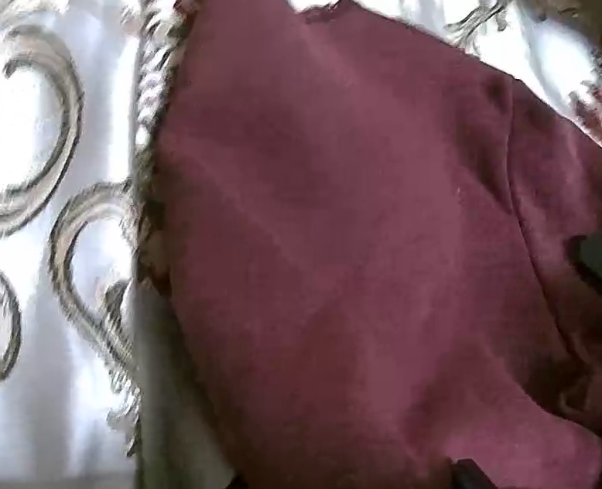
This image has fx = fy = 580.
### Where along the depth axis is the point at 378,0, counting from the camera?
A) 6.9 centimeters
B) 32.1 centimeters
C) 3.2 centimeters
D) 14.9 centimeters
B

### Where along the depth axis is the point at 131,131, counting from the camera?
A) 18.0 centimeters
B) 5.1 centimeters
C) 2.7 centimeters
D) 9.6 centimeters
A

### Where along the depth axis is the point at 454,181, counting from the camera?
A) 22.6 centimeters
B) 15.9 centimeters
A

### Where along the depth axis is the point at 315,299, counting from the camera?
A) 25.1 centimeters
B) 10.5 centimeters
C) 16.3 centimeters
C

### Where along the depth axis is the point at 499,152, counting from the camera?
A) 108.5 centimeters
B) 23.9 centimeters
C) 11.2 centimeters
D) 50.9 centimeters
B

### Where along the depth axis is the point at 121,128, counting from the camera?
A) 10.6 centimeters
B) 6.4 centimeters
C) 17.7 centimeters
C

